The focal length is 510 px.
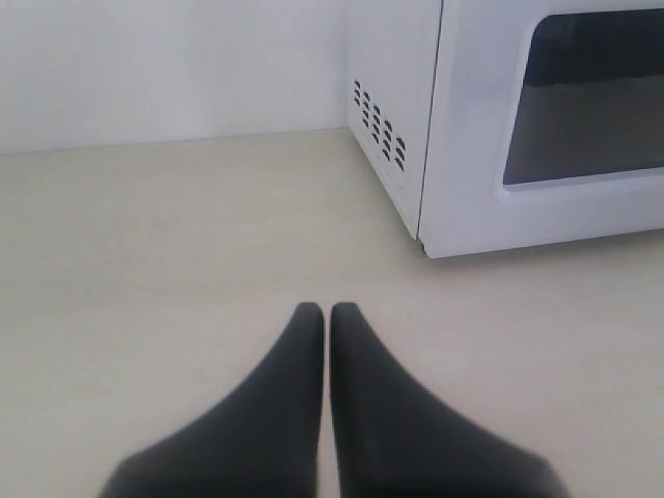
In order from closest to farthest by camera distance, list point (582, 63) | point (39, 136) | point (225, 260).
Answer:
1. point (582, 63)
2. point (225, 260)
3. point (39, 136)

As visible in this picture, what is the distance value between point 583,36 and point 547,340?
20.8 centimetres

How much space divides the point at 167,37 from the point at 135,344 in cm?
36.0

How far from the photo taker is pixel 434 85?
0.344 meters

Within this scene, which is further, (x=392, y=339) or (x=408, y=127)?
(x=408, y=127)

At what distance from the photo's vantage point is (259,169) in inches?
23.25

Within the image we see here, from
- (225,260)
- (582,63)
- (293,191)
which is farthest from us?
(293,191)

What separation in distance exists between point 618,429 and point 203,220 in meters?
0.377

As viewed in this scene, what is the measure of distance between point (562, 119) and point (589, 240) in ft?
0.454

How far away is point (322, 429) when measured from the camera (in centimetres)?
10.1

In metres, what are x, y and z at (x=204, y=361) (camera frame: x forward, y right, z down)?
(0.355, -0.087, 0.094)

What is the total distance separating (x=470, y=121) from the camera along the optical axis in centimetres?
34.1

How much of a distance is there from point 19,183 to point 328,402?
1.934 ft

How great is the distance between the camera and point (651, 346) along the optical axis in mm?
358

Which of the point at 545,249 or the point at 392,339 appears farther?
the point at 545,249

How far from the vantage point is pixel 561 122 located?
38.0 cm

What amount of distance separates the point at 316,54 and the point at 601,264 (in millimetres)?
384

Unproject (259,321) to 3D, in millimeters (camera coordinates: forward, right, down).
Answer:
(386, -53, 72)

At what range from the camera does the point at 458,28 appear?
29.6 cm

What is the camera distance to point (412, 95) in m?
0.391

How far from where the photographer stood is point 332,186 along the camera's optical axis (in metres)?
0.556

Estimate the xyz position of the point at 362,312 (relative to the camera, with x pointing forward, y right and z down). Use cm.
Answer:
(39.1, 2.5, 6.7)

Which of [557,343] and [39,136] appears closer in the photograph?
[557,343]
